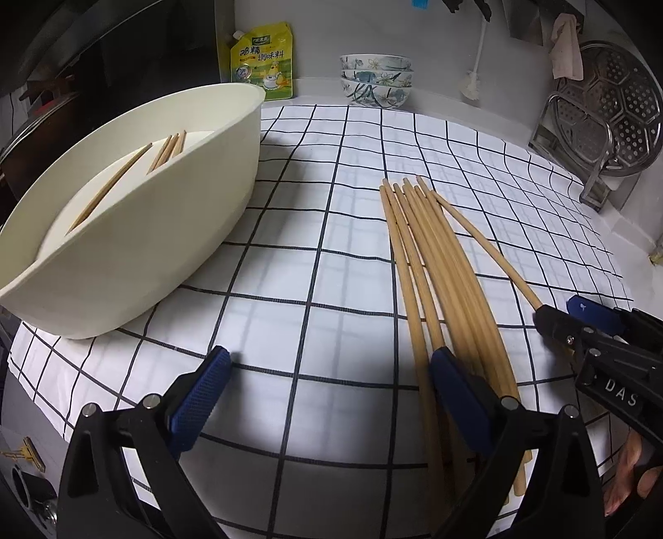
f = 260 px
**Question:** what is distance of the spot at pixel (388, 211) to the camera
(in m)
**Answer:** 0.186 metres

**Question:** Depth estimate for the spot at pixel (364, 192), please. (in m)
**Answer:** 0.203 metres

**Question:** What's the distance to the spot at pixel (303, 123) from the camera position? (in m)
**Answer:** 0.295 metres

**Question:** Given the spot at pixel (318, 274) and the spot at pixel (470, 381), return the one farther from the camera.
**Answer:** the spot at pixel (318, 274)

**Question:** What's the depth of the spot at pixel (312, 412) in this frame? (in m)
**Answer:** 0.100 metres

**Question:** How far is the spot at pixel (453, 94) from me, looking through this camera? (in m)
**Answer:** 0.384 metres

